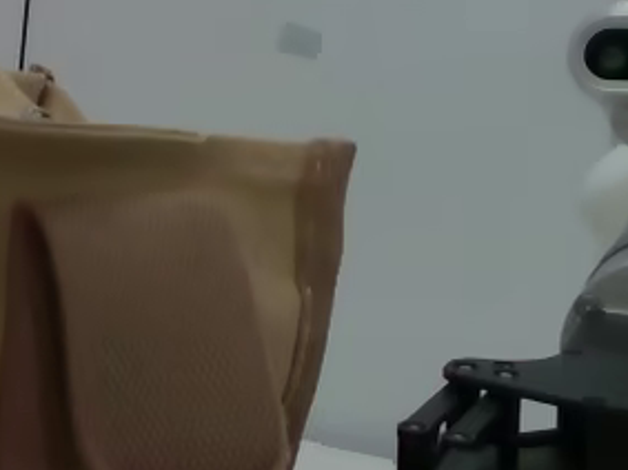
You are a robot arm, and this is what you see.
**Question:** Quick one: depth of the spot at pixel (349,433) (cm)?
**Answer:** 89.7 centimeters

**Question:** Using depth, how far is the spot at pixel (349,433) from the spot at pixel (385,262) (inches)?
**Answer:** 4.5 inches

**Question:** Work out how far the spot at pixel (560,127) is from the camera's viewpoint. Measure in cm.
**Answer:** 84.2 centimeters

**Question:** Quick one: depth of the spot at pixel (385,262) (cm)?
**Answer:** 88.0 centimeters

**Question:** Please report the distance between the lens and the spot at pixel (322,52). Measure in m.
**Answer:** 0.876 meters

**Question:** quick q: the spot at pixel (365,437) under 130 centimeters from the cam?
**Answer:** Yes

